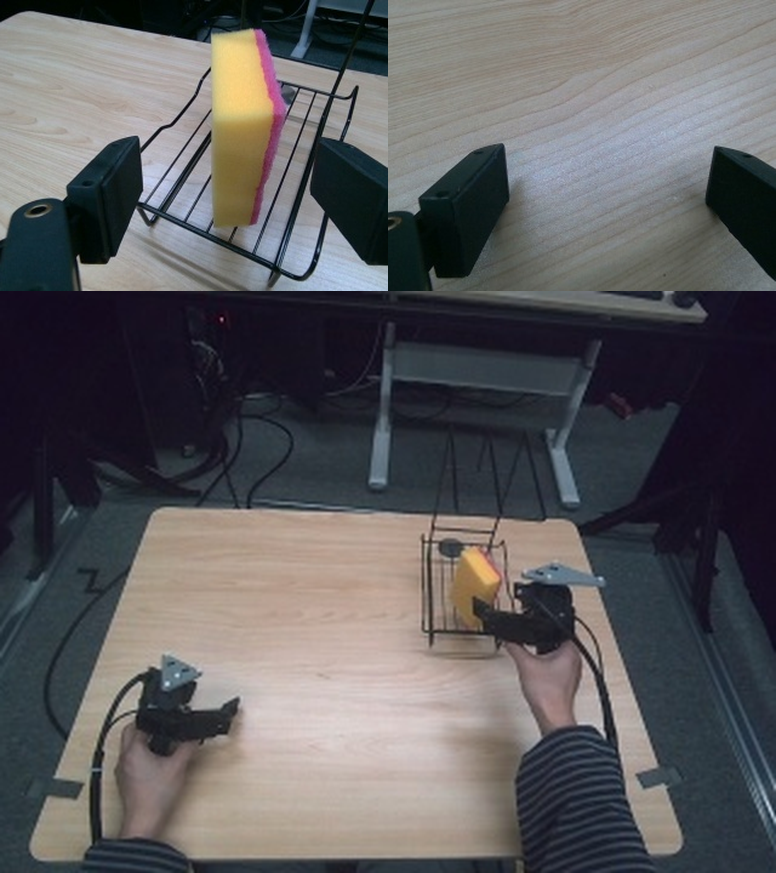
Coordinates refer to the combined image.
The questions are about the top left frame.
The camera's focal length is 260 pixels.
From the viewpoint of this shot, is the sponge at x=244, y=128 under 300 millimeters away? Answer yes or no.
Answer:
Yes
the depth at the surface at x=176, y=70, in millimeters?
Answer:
Approximately 379 millimeters.
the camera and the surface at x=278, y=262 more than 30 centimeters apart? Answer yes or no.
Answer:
No
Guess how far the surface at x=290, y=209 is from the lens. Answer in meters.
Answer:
Roughly 0.227 meters from the viewpoint.
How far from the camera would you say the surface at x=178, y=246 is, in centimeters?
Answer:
Somewhere near 21.6 centimeters.
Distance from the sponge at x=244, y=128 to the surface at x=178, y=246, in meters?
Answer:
Around 0.142 meters, point to point.
